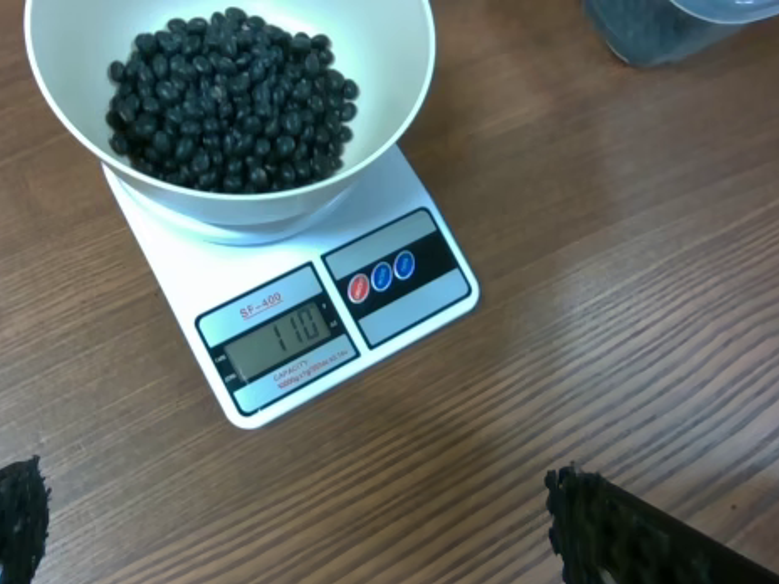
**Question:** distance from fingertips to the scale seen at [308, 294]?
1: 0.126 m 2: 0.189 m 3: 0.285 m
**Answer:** 2

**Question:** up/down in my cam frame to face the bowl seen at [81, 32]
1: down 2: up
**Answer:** 2

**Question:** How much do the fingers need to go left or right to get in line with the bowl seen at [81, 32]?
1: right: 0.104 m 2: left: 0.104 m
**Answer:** 2

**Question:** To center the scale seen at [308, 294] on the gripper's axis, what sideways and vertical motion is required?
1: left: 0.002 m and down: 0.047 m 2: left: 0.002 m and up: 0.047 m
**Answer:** 1

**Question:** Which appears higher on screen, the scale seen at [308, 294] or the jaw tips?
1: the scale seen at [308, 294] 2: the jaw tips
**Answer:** 1

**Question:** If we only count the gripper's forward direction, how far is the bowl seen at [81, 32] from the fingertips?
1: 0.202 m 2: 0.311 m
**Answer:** 1

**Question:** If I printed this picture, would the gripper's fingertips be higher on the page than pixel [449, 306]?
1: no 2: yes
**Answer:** 1

